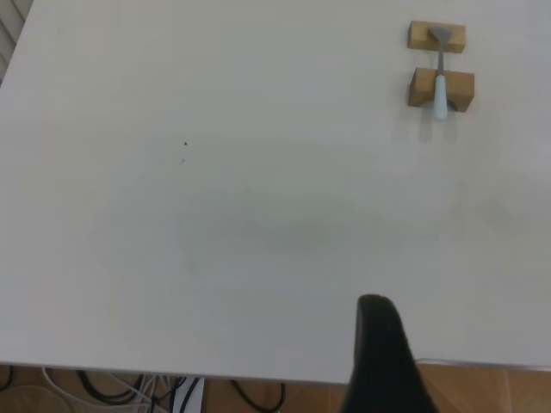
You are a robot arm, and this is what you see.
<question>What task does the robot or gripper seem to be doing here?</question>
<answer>Possibly handling the utensil on the blocks</answer>
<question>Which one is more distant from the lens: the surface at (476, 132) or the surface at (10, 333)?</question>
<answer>the surface at (476, 132)</answer>
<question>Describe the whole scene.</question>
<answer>A large white table fills most of the view, with two small wooden blocks near its upper right holding up a utensil that has a grey end and a pale blue handle. A black part, likely a gripper finger, reaches in from the bottom. Below the table's near edge, black and white cables lie over a brown wood-like floor.</answer>
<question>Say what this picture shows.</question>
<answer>A mostly bare white tabletop with a small utensil with a pale blue handle resting across two wooden blocks, and a dark gripper part at the bottom edge.</answer>
